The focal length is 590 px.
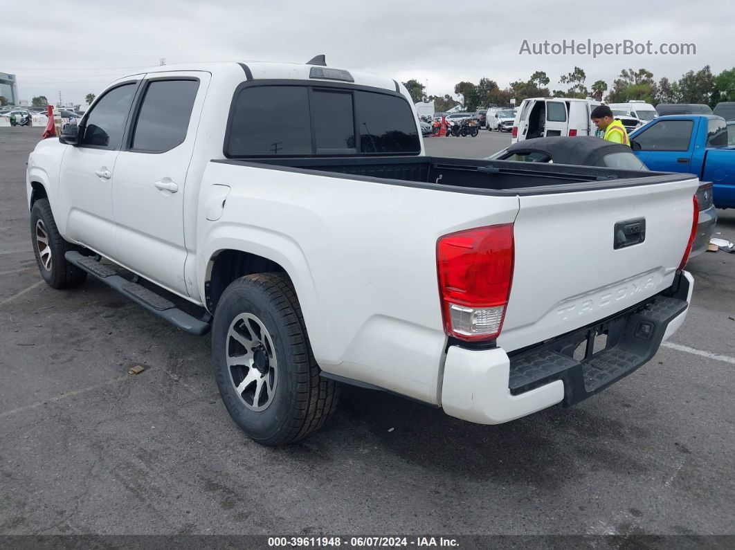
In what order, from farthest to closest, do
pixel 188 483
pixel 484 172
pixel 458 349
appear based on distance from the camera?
1. pixel 484 172
2. pixel 188 483
3. pixel 458 349

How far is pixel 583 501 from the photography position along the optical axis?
8.98ft

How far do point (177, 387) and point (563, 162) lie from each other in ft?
15.6

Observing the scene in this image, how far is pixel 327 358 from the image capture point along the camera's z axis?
2.60 metres

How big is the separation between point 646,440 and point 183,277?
9.37ft

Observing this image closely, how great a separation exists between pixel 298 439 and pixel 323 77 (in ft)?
7.65

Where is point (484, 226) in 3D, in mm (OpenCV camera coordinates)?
(424, -175, 2119)

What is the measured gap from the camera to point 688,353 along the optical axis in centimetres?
454

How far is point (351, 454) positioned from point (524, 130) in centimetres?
1593

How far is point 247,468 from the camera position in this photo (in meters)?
2.94

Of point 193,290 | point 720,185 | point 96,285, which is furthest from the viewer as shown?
point 720,185

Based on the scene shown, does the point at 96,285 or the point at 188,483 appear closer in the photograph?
the point at 188,483

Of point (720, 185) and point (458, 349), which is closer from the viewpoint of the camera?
point (458, 349)

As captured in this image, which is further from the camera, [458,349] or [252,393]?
[252,393]

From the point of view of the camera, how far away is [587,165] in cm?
616

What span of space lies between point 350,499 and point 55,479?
4.70 feet

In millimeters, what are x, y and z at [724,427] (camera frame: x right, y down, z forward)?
(2080, 890, 3414)

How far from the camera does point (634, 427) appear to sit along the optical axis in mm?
3412

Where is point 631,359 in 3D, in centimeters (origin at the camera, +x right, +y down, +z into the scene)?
(134, 43, 298)

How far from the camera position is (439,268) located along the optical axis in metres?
2.18

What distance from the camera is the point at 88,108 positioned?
4.99 metres

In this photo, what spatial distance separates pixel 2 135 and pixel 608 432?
134 feet

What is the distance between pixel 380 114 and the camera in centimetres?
436
